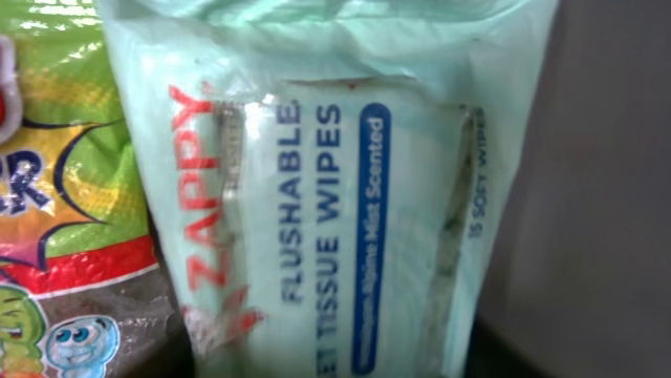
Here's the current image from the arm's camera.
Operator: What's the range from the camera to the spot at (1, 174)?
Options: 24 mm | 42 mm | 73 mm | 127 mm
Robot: 73 mm
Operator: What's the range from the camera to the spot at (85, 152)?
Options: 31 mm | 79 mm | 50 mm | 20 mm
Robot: 79 mm
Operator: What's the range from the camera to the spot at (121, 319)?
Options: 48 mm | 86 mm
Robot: 86 mm
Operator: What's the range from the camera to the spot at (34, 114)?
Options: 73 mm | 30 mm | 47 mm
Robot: 73 mm
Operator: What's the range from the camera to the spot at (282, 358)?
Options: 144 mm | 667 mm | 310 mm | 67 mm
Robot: 67 mm
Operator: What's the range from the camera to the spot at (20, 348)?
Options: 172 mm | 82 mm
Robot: 82 mm
